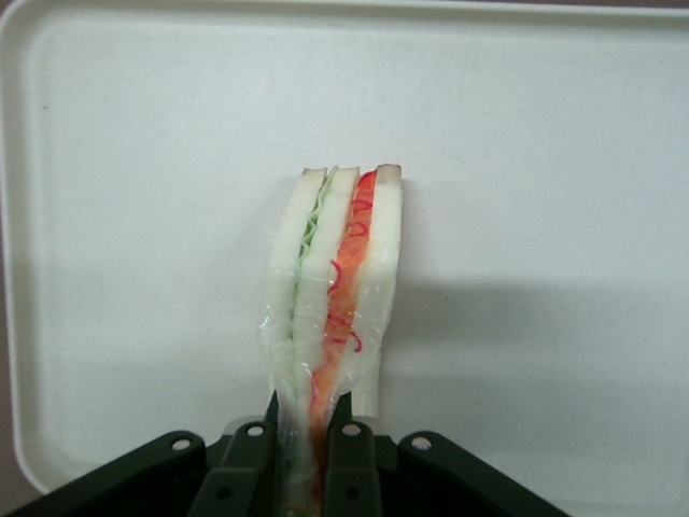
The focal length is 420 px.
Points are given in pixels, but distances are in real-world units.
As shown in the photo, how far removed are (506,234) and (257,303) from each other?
13.2 centimetres

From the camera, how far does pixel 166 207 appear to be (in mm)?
216

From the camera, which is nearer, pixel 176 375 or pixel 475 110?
pixel 475 110

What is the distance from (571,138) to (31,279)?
289 millimetres

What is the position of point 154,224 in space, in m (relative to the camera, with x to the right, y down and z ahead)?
(-0.101, -0.021, 0.217)

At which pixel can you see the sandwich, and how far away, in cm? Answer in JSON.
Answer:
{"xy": [333, 280], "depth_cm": 14.4}

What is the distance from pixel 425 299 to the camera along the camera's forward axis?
0.21 m

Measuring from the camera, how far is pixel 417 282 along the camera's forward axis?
214mm

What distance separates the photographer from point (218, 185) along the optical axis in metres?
0.21

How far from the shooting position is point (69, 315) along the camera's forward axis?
226mm

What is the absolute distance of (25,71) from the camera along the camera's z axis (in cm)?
21.1

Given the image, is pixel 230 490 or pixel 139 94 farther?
pixel 139 94

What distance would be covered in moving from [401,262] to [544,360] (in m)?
0.09

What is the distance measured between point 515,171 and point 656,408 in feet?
0.47

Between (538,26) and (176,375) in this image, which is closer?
(538,26)

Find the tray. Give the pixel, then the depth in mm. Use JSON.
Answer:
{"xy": [560, 161], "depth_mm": 203}

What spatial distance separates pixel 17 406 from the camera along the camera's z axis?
9.20 inches

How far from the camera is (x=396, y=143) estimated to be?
0.21 metres

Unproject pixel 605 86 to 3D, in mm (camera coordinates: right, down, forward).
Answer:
(123, -85, 198)
